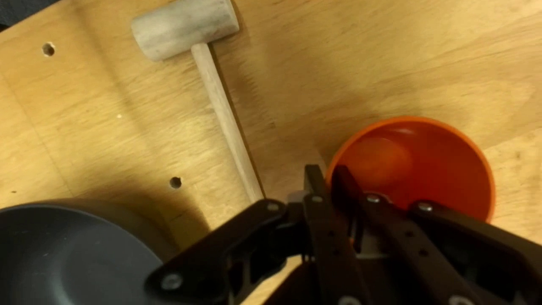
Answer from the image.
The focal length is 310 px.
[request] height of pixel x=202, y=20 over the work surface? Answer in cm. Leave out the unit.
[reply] 2.1
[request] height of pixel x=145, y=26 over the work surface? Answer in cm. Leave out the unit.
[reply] 2.5
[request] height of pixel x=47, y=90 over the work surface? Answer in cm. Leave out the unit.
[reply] 0.0
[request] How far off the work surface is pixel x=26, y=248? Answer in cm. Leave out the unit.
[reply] 1.5
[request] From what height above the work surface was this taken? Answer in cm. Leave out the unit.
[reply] 22.8
